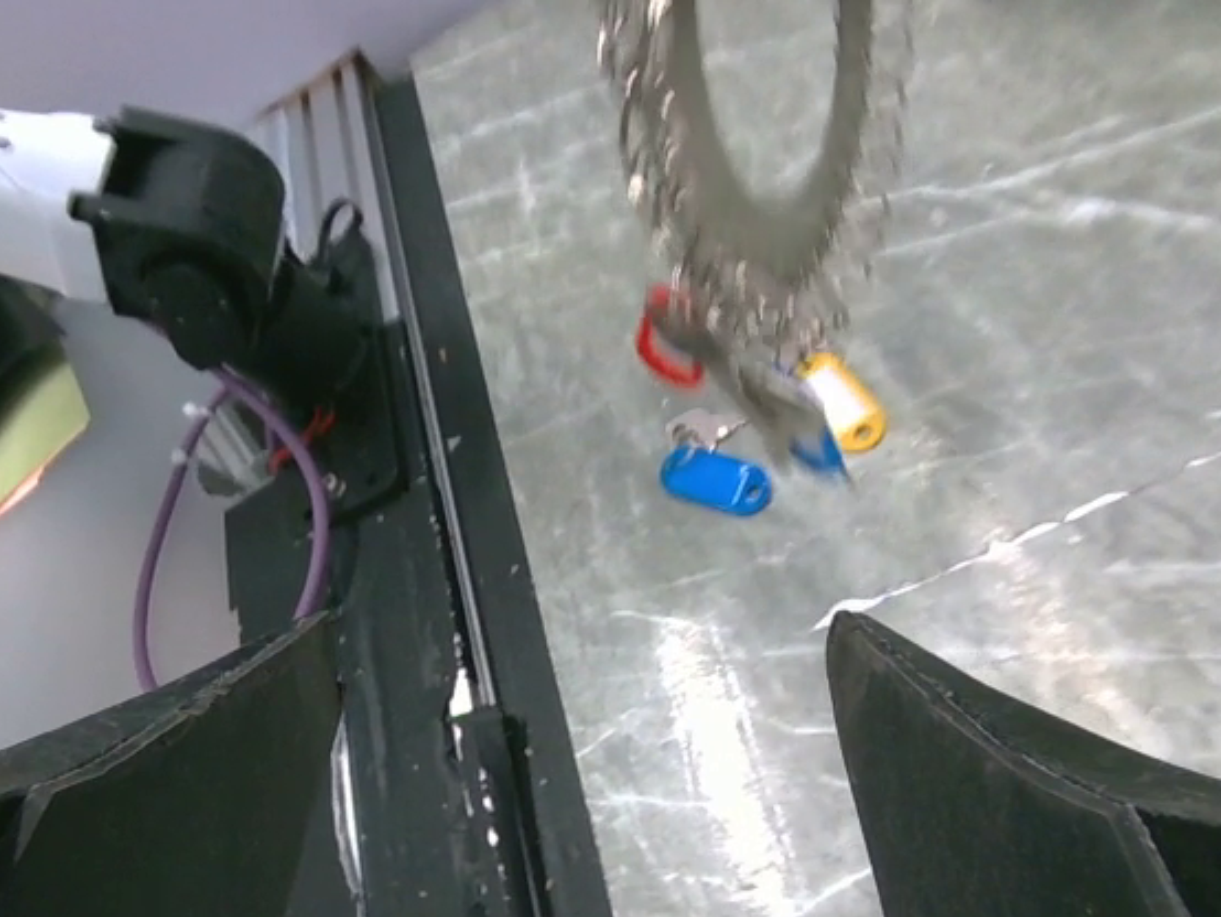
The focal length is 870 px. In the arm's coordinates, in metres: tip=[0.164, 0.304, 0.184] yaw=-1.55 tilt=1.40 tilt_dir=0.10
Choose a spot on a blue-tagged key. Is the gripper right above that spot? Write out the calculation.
Blue-tagged key: pixel (699, 475)
Where the gripper would land: (818, 812)
Error right in the picture ≈ -0.031 m
Error up in the picture ≈ 0.134 m
Picture right, in the arm's axes = (cos(yaw), sin(yaw)) = (cos(-1.55), sin(-1.55)) = (0.021, -1.000)
Picture up, in the arm's axes = (-sin(yaw), cos(yaw)) = (1.000, 0.021)
Move = error right × picture right + error up × picture up = -0.031 × (0.021, -1.000) + 0.134 × (1.000, 0.021) = (0.133, 0.034) m
Goal = tip + move = (0.164, 0.304) + (0.133, 0.034) = (0.297, 0.338) m
Distance to move = √(0.133² + 0.034²) = 0.137 m
Lined up (within 0.02 m)? 0.137 ≥ 0.02, so no
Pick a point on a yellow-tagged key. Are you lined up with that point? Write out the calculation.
Yellow-tagged key: pixel (856, 419)
Where the gripper would land: (818, 812)
Error right in the picture ≈ 0.032 m
Error up in the picture ≈ 0.143 m
Picture right, in the arm's axes = (cos(yaw), sin(yaw)) = (cos(-1.55), sin(-1.55)) = (0.021, -1.000)
Picture up, in the arm's axes = (-sin(yaw), cos(yaw)) = (1.000, 0.021)
Move = error right × picture right + error up × picture up = 0.032 × (0.021, -1.000) + 0.143 × (1.000, 0.021) = (0.144, -0.029) m
Goal = tip + move = (0.164, 0.304) + (0.144, -0.029) = (0.308, 0.275) m
Distance to move = √(0.144² + (-0.029)²) = 0.147 m
Lined up (within 0.02 m)? 0.147 ≥ 0.02, so no
